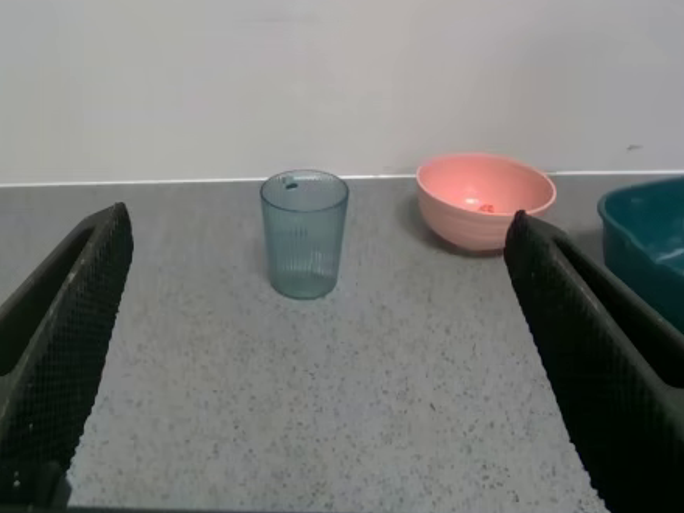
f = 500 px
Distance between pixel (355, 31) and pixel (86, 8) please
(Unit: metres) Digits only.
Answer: 0.339
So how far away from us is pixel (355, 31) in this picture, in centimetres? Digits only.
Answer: 63.5
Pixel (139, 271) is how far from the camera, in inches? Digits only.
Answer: 21.1
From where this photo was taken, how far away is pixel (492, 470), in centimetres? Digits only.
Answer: 37.4
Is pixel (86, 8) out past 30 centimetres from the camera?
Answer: Yep.
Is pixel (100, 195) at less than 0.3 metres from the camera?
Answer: Nope.
